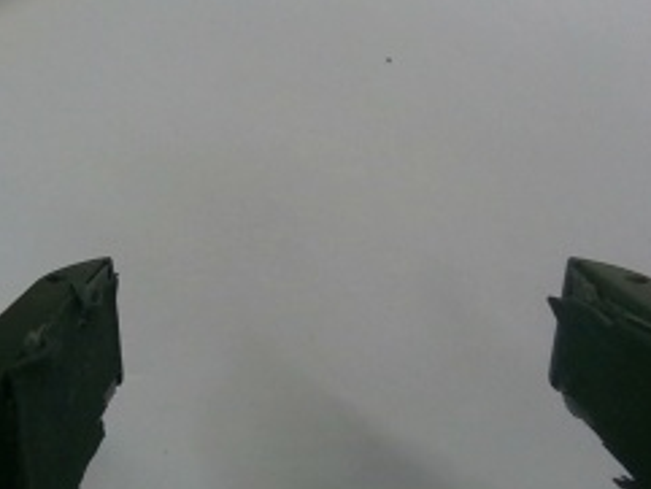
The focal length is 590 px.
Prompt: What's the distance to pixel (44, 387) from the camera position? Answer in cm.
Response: 6.6

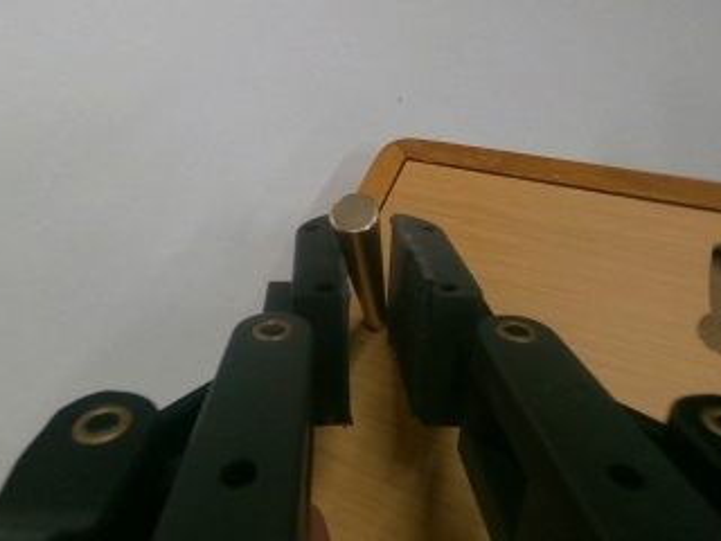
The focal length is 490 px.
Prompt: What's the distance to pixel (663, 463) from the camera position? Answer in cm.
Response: 5.4

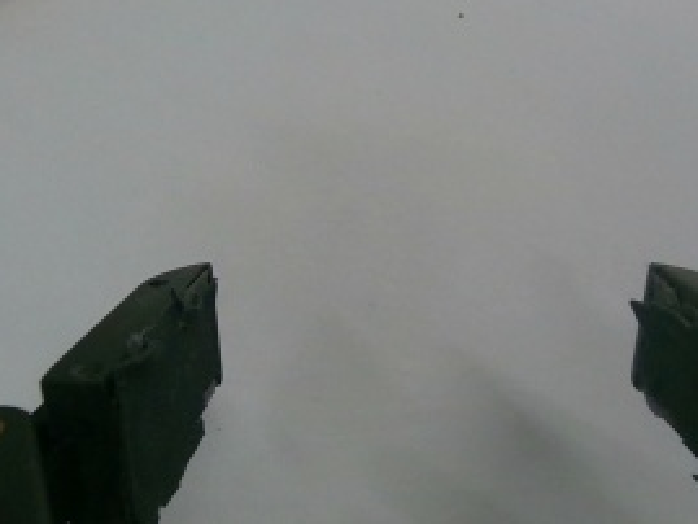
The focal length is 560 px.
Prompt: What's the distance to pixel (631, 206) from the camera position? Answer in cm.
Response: 15.1

